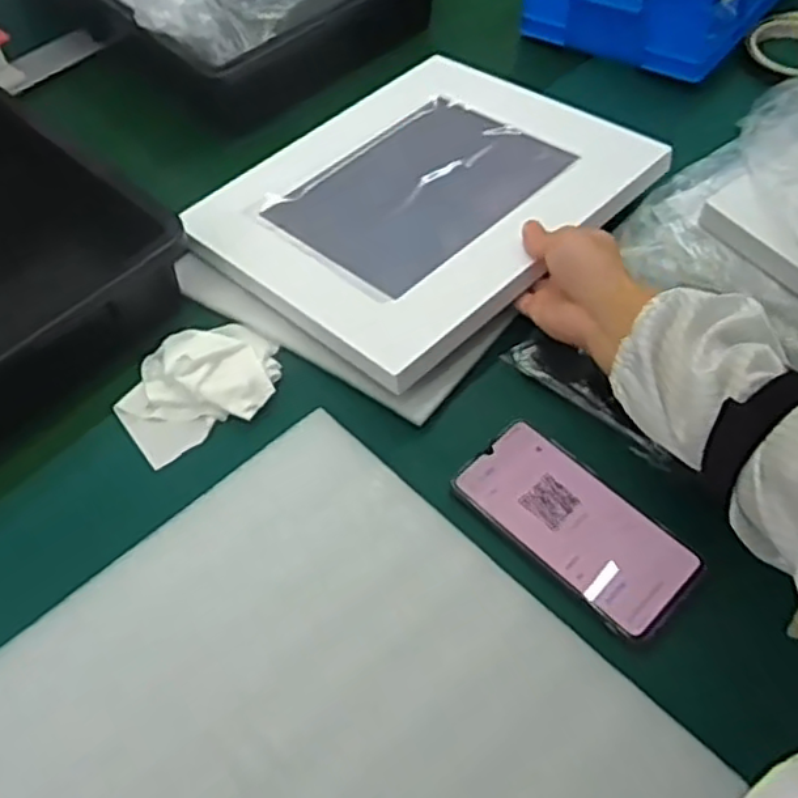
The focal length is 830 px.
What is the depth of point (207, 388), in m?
0.55
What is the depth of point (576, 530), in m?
0.50
